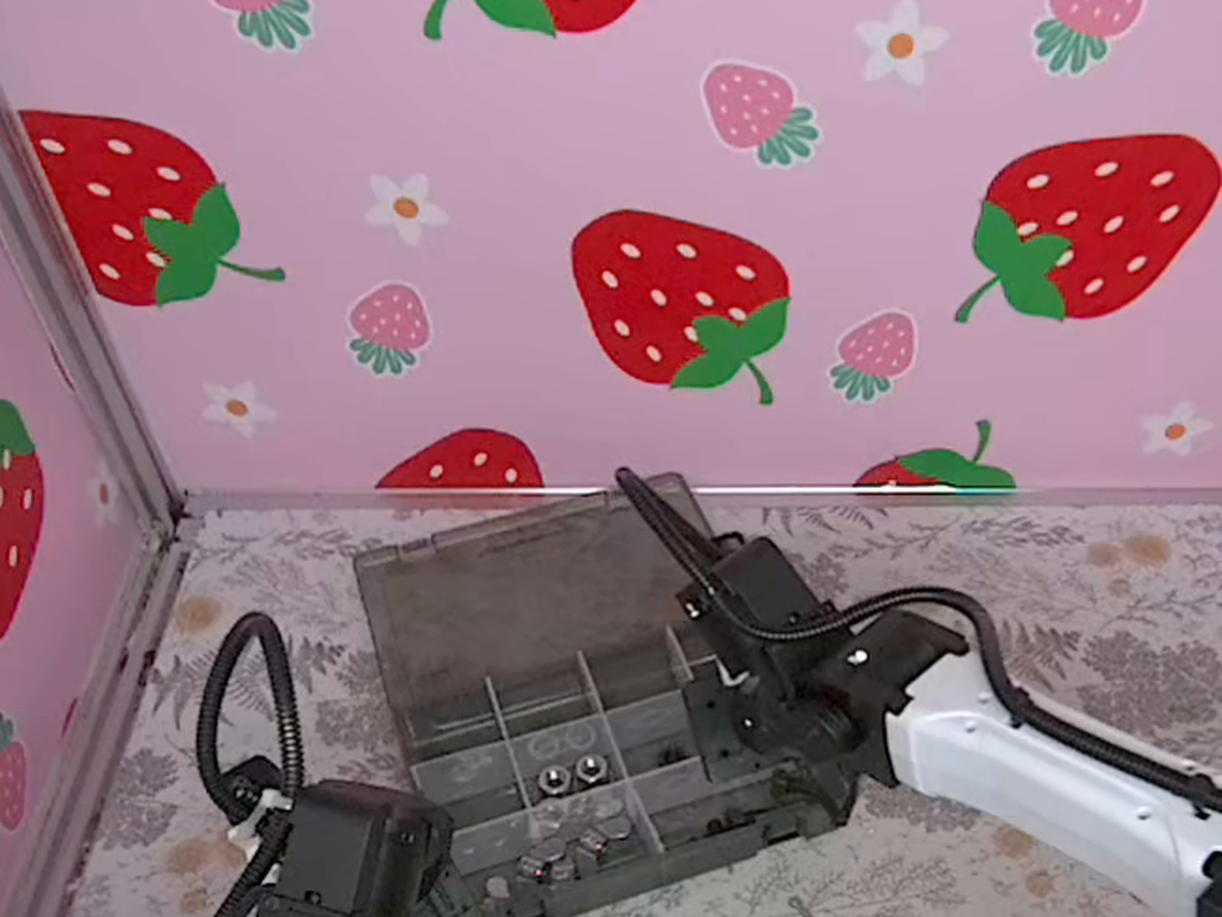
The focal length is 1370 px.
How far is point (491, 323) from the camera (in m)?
1.137
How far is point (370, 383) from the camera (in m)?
1.174
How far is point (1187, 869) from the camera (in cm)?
55.5
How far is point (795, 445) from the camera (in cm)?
123.8
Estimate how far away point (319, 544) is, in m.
1.205
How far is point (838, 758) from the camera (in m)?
0.688
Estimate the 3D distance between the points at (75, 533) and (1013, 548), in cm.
81.5
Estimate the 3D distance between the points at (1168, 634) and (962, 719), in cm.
56.5
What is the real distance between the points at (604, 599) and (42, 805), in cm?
47.4
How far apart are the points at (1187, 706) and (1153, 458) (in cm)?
26.2
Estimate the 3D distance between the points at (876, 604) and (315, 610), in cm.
60.8
